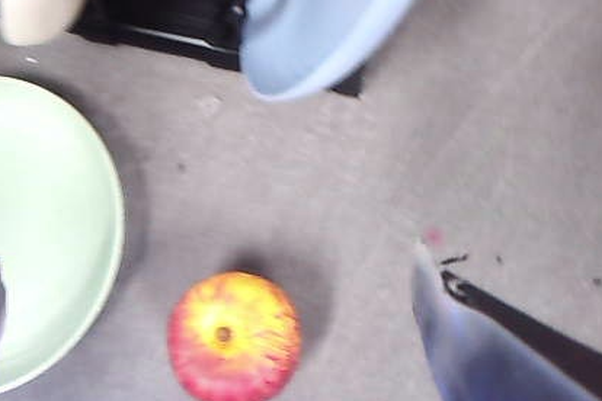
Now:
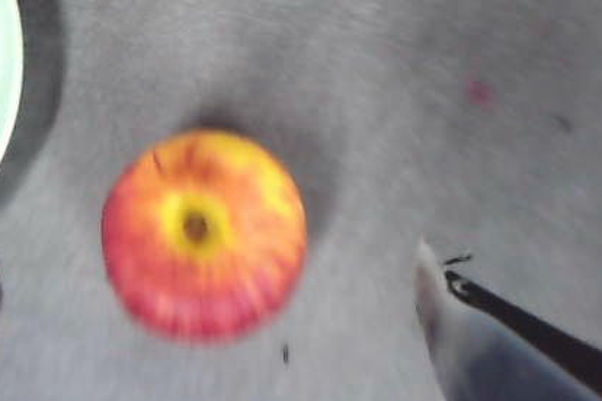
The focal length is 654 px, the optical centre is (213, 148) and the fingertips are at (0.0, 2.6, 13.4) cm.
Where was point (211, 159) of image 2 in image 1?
[232, 290]
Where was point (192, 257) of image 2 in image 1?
[221, 353]
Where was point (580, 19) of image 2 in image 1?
[510, 181]
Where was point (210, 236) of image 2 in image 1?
[232, 340]
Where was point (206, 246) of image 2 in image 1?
[229, 346]
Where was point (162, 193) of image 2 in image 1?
[202, 312]
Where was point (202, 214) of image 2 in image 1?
[227, 325]
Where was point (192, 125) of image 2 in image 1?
[232, 261]
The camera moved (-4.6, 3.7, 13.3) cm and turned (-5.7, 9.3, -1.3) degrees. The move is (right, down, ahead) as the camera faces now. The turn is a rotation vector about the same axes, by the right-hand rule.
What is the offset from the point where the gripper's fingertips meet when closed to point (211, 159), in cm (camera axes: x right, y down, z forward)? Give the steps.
Same point in image 1: (232, 290)
Lens distortion: small
Without the rotation = (232, 290) rotated by (5.7, -9.3, 1.3) degrees = (123, 223)
Shift in x = 123 - 211 = -88 px
Pixels from centre = 123 - 213 = -90 px
Depth = (focal length · move right - pixels from centre · move ahead) / shift = (654 · (-4.6) - (-90) · 13.3) / (-88) = (-3008.4 - (-1197)) / (-88) = -1811.4 / (-88) = 20.6 cm
Right of the camera = (x - centre x) · depth / focal length = (211 - 213) · 20.6 / 654 = -0.1 cm
Down from the camera = (y - centre y) · depth / focal length = (159 - 148) · 20.6 / 654 = 0.3 cm
From the fingertips = (right, down, depth) - fingertips = (-0.1, 0.3, 20.6) - (0.0, 2.6, 13.4) = (-0.1, -2.3, 7.2) cm
Would the fingertips close on that exact spot? no
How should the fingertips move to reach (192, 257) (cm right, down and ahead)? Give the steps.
Same point in image 1: (221, 353)
Lens distortion: small
Without the rotation = (221, 353) rotated by (5.7, -9.3, 1.3) degrees = (111, 284)
Shift in x = 111 - 192 = -81 px
Pixels from centre = 111 - 213 = -102 px
Depth = (focal length · move right - pixels from centre · move ahead) / shift = (654 · (-4.6) - (-102) · 13.3) / (-81) = (-3008.4 - (-1356.6)) / (-81) = -1651.8 / (-81) = 20.4 cm
Right of the camera = (x - centre x) · depth / focal length = (192 - 213) · 20.4 / 654 = -0.7 cm
Down from the camera = (y - centre y) · depth / focal length = (257 - 148) · 20.4 / 654 = 3.4 cm
From the fingertips = (right, down, depth) - fingertips = (-0.7, 3.4, 20.4) - (0.0, 2.6, 13.4) = (-0.7, 0.8, 7.0) cm
Would the fingertips close on that exact spot? no
